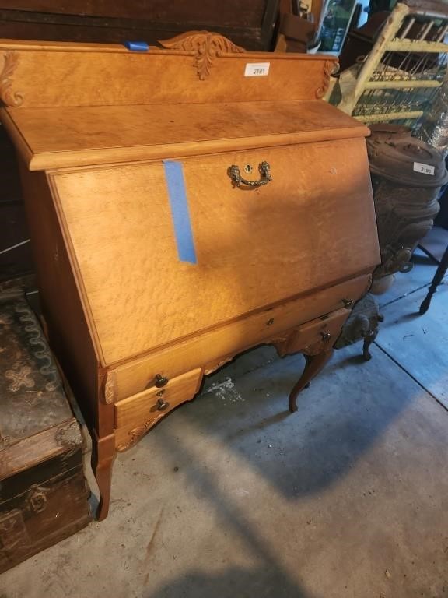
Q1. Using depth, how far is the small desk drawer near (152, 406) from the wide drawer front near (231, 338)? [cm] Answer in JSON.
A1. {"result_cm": 25.3}

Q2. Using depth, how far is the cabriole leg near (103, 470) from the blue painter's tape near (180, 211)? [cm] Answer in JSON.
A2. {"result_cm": 69.2}

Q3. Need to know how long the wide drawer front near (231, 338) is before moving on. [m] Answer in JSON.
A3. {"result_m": 0.691}

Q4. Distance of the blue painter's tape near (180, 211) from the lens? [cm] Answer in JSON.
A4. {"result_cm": 111.4}

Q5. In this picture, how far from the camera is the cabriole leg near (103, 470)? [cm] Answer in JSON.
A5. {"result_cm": 129.4}

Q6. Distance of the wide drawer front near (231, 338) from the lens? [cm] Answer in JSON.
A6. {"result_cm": 126.0}

